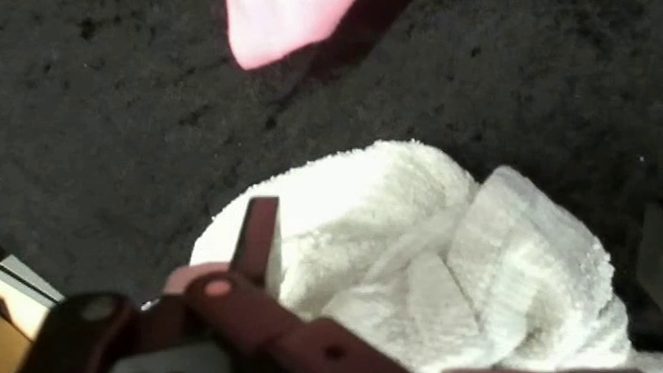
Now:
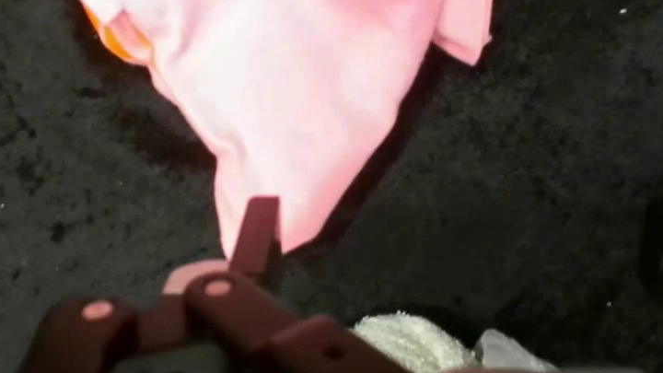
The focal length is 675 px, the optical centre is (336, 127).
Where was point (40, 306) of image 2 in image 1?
[69, 101]
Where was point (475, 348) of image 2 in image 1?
[484, 185]
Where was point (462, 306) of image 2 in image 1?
[482, 142]
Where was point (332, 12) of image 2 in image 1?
out of view
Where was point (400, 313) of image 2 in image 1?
[414, 141]
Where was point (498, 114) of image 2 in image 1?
out of view
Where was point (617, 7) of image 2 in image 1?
out of view
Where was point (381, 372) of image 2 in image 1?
on the gripper
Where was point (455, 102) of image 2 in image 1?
out of view
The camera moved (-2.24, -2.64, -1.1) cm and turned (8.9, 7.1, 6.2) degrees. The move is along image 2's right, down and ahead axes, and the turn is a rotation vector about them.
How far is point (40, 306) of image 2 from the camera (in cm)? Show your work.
Same point in image 1: (69, 101)
Lens distortion: small
Corrected for the turn = (69, 101) rotated by (-8.9, -7.1, -6.2) degrees = (-32, 244)
Parallax in x = -32 - 40 = -72 px
Pixels from centre = -32 - 336 = -368 px
Depth = (focal length * move right - pixels from centre * move ahead) / parallax = (675 * (-2.24) - (-368) * (-1.1)) / (-72) = (-1512 - 404.8) / (-72) = -1916.8 / (-72) = 26.6 cm
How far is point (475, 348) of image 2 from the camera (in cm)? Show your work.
Same point in image 1: (484, 185)
Lens distortion: small
Corrected for the turn = (484, 185) rotated by (-8.9, -7.1, -6.2) degrees = (412, 279)
Parallax in y = 279 - 348 = -69 px
Pixels from centre = 279 - 127 = 152 px
Depth = (focal length * move down - pixels from centre * move ahead) / parallax = (675 * (-2.64) - 152 * (-1.1)) / (-69) = (-1782 - (-167.2)) / (-69) = -1614.8 / (-69) = 23.4 cm
